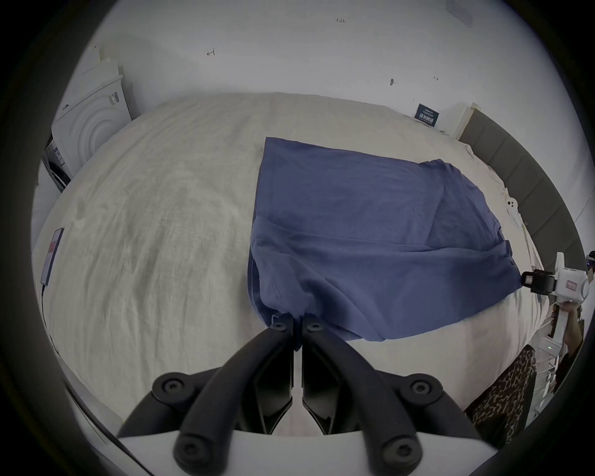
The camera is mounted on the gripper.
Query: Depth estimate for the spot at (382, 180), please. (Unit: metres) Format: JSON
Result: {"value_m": 0.295}
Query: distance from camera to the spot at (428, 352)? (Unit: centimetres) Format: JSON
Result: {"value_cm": 14.9}
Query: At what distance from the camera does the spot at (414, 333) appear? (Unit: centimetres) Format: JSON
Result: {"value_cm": 16.1}
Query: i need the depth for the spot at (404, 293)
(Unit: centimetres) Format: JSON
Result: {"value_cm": 18.5}
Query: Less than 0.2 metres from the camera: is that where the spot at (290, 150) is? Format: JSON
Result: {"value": false}
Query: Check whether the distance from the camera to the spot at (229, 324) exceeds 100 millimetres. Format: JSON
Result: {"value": true}
